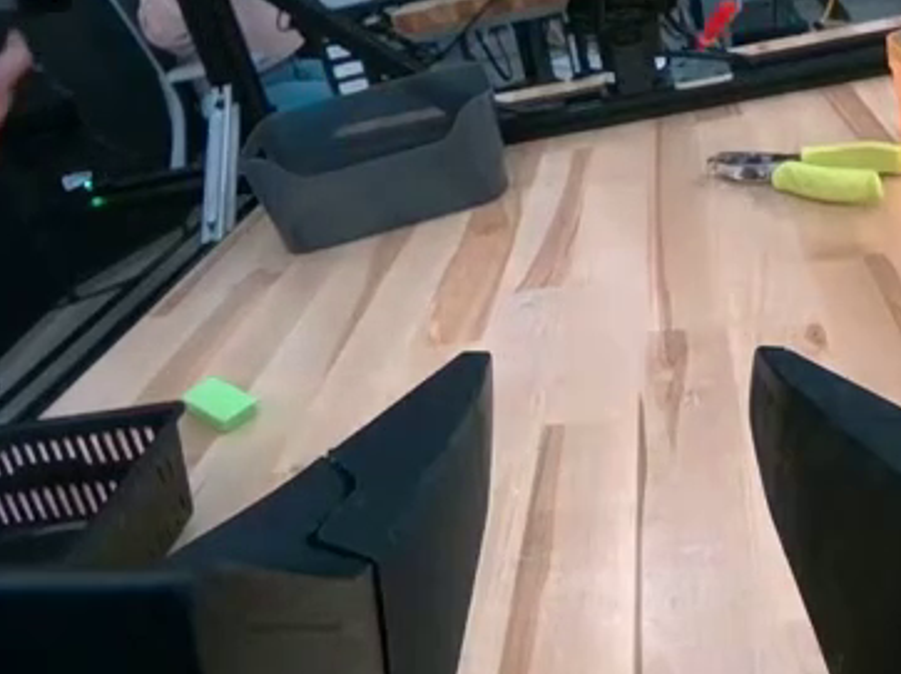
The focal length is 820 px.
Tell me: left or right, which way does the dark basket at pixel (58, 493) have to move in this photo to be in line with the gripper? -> right
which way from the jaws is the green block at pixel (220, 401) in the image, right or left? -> left
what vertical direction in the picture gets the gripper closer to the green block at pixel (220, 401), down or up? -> down
